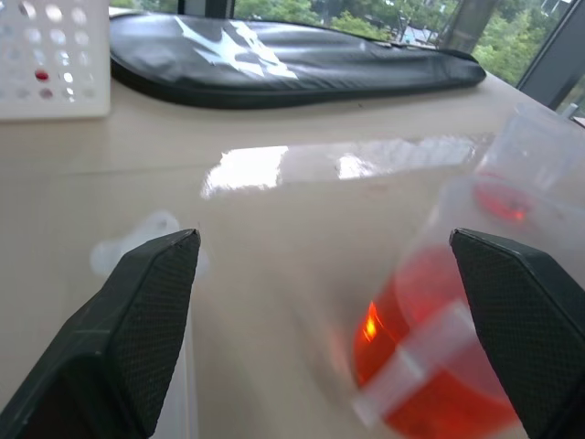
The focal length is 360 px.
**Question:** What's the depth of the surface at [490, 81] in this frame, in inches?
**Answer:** 26.8 inches

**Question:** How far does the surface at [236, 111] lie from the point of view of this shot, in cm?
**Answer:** 37.4 centimeters

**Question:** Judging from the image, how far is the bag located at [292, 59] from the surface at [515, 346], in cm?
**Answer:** 42.4 centimeters

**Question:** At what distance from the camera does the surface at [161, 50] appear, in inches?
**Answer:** 14.7 inches

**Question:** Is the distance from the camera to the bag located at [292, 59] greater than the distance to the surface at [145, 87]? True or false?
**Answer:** true

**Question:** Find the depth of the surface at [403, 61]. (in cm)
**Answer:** 53.4 centimeters

